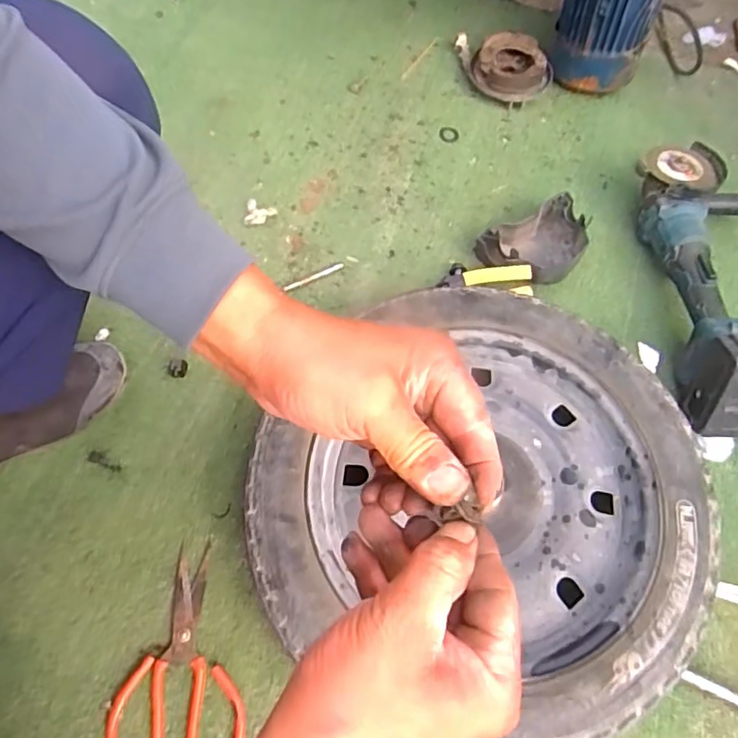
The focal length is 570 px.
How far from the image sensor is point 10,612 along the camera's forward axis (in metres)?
0.546

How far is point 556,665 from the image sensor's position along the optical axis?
47.3 cm

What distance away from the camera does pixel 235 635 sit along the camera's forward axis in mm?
553

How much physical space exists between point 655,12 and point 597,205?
282 millimetres

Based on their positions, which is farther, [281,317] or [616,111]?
[616,111]

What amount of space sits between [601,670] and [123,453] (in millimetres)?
504

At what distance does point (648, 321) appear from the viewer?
73.9cm

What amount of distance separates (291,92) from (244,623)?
0.767 m

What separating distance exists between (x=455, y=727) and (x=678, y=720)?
45.3cm

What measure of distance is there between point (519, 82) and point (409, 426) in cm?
79.3

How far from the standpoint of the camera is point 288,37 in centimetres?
98.6

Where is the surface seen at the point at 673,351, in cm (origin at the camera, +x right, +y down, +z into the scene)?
(37.7, -2.1, 71.1)

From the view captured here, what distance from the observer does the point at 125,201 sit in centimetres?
26.3

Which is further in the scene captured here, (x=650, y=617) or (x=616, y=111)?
(x=616, y=111)

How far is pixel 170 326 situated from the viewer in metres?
0.292

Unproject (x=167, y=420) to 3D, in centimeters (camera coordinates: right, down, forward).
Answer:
(-22.1, 5.6, 63.1)

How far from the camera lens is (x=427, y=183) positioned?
81.6cm

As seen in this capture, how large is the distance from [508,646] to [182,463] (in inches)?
17.84

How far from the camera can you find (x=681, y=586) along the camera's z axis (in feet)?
1.607

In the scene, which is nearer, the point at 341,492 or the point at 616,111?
the point at 341,492

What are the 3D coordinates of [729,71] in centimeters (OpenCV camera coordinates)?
(62.3, -51.5, 99.1)

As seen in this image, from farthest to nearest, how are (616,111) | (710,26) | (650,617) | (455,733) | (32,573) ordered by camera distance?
1. (710,26)
2. (616,111)
3. (32,573)
4. (650,617)
5. (455,733)

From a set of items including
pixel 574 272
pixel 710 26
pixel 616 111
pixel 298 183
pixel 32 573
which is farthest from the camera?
pixel 710 26
